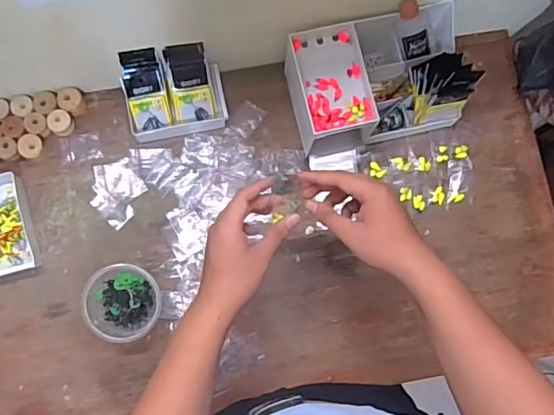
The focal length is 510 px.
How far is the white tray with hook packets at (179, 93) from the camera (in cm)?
71.9
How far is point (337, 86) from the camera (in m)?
0.674
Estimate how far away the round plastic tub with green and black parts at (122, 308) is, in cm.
69.8
